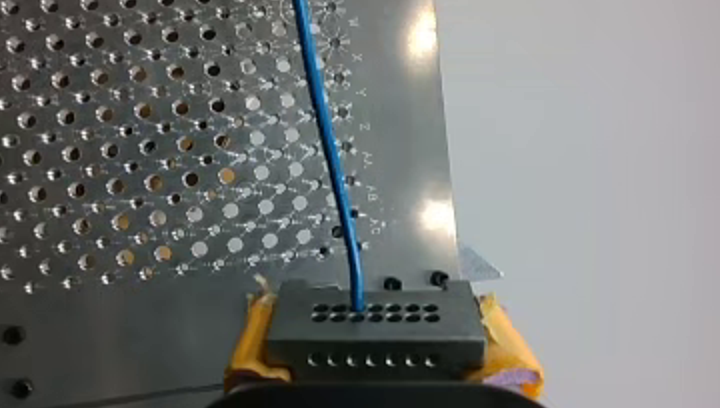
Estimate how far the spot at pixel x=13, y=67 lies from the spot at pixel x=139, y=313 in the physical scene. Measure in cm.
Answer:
14.7
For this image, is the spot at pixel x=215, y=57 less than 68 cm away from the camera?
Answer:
Yes.
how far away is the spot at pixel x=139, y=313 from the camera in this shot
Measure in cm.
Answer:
33.7
